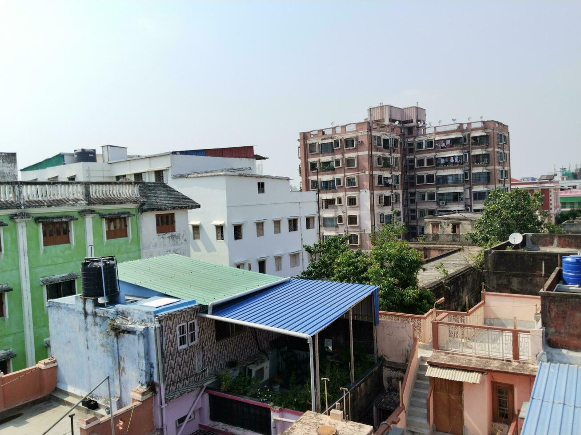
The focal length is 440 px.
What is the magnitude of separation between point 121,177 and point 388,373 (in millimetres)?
26712

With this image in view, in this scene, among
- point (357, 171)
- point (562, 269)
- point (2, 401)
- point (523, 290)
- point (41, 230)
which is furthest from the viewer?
point (357, 171)

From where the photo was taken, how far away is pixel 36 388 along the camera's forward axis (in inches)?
481

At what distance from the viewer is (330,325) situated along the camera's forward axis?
14555 mm

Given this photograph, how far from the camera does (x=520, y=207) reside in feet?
108

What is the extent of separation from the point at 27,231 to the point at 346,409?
12674mm

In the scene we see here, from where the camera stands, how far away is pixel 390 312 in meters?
14.3

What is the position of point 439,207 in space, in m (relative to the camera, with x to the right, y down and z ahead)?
(17.47, -1.23, 51.94)

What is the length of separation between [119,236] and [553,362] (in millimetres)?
16465

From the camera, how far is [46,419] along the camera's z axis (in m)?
11.2

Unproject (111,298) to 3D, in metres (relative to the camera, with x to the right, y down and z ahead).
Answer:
(-4.77, 2.15, 11.79)

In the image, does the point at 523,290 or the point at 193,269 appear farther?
the point at 523,290

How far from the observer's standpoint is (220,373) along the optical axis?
38.4 feet

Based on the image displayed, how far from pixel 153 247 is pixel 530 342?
1566 cm

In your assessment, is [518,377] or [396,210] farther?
[396,210]

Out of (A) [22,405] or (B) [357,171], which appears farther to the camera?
(B) [357,171]

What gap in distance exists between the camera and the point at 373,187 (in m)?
47.7

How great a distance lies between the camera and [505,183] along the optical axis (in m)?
51.4

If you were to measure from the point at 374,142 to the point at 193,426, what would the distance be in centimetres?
4058

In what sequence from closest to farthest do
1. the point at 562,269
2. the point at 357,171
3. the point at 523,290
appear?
the point at 562,269 < the point at 523,290 < the point at 357,171

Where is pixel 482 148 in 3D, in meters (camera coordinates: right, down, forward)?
(21.21, -7.70, 49.00)

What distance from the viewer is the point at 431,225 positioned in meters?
42.9

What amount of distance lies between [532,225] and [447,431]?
24441mm
